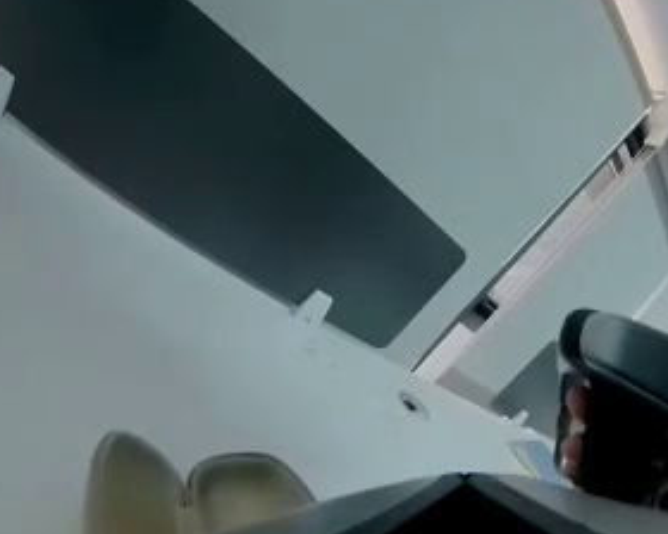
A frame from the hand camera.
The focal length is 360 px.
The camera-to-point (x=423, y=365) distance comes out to 105.5 cm.
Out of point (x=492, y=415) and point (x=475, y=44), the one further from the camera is point (x=492, y=415).
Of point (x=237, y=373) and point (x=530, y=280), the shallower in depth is point (x=237, y=373).
